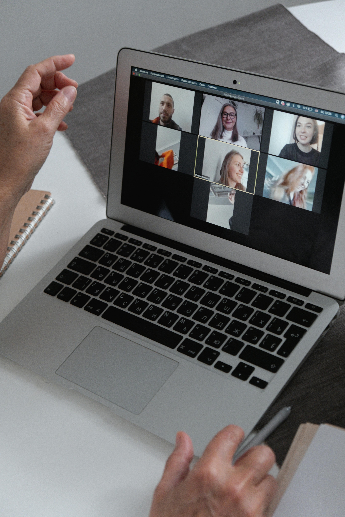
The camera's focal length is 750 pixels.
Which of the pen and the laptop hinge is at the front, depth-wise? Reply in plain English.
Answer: Should be the pen.
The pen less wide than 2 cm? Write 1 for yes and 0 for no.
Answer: 1
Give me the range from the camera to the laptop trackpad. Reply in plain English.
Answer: Somewhere near 77.7 cm.
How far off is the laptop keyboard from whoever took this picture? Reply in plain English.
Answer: About 81.5 cm.
